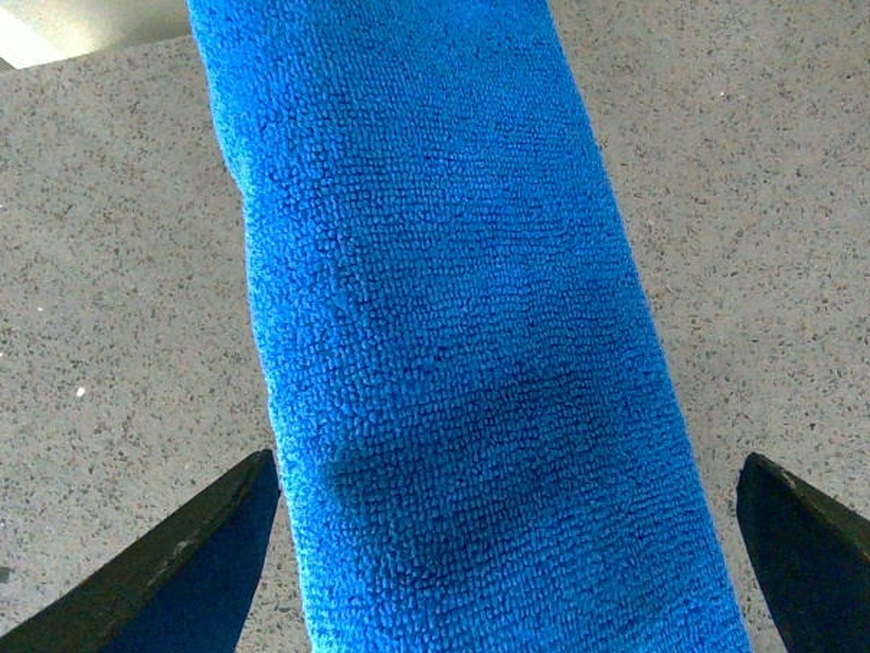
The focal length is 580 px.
* **lens-to-towel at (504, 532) distance:** 11.2 cm.
* **Wrist image vertical direction from the gripper's centerline for the towel:** Down.
